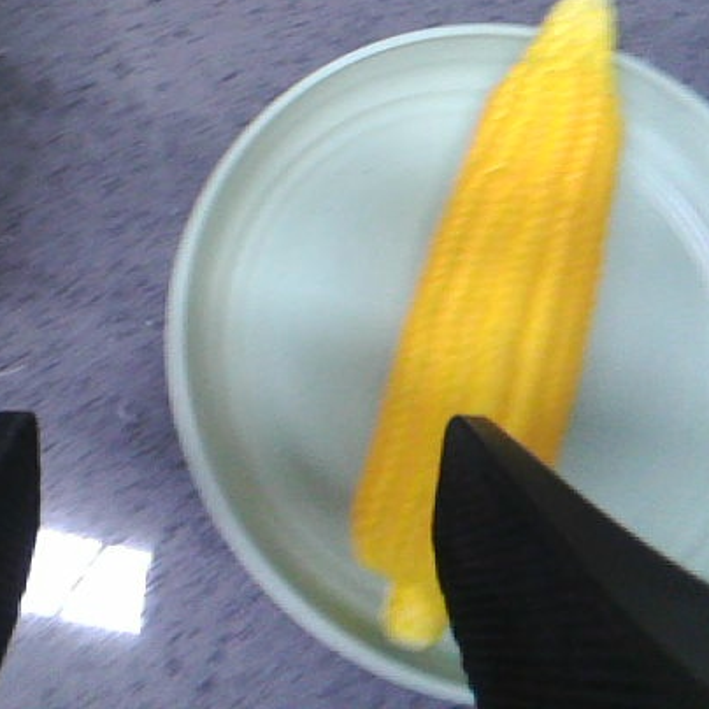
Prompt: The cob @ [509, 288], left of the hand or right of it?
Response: That's right.

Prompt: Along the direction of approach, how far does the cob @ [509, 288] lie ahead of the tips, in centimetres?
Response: About 11.0 centimetres, forward only.

